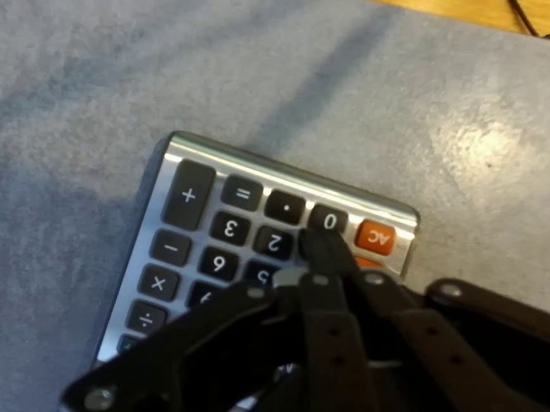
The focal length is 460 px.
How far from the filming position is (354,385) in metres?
0.08

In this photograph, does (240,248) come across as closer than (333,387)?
No

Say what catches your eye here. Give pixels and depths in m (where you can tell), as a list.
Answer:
- half-hidden orange key (366, 261)
- buttons (219, 261): 0.175 m
- calculator (250, 234): 0.177 m

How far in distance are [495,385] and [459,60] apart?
147mm

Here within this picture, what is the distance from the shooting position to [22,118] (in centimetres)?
18.0

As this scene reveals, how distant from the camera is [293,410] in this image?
3.32 inches

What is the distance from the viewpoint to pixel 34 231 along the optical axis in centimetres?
18.2

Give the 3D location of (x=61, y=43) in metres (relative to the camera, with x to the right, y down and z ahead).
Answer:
(-0.086, -0.065, 0.181)

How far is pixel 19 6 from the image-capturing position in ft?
0.59

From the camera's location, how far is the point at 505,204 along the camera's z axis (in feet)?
0.64

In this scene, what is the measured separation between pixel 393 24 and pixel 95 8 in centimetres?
12.0

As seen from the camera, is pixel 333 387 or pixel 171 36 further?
pixel 171 36

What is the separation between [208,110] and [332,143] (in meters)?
0.05

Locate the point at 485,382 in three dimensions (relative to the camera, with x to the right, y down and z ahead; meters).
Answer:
(0.036, 0.030, 0.083)

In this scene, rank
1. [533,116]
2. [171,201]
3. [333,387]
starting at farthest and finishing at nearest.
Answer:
[533,116]
[171,201]
[333,387]

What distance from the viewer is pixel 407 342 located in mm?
97

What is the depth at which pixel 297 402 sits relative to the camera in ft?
0.28

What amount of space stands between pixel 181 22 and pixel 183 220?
3.16 inches
